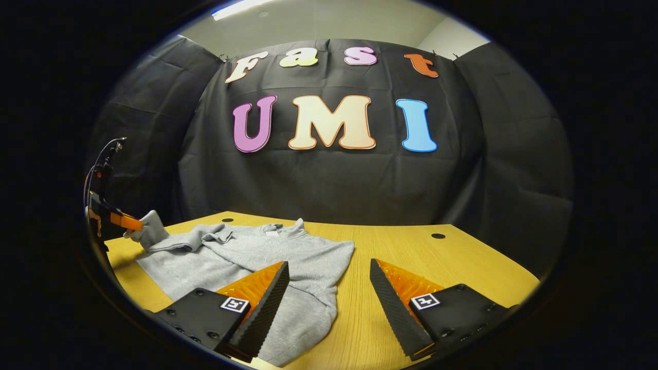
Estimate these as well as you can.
Prompt: Which one is closer to the lens, pixel column 227, row 230 or pixel column 382, row 192, in this image? Answer in a sentence.
Response: Of pixel column 227, row 230 and pixel column 382, row 192, the shallower in depth is pixel column 227, row 230.

Prompt: Please report the distance between the lens and pixel column 458, row 174. Answer in a sentence.
Response: Measured from the camera, pixel column 458, row 174 is 24.0 inches away.

Prompt: Identify the one closer to the camera: pixel column 445, row 190 or pixel column 221, row 262. Answer in a sentence.
Response: Between pixel column 445, row 190 and pixel column 221, row 262, the one that comes first in depth is pixel column 221, row 262.

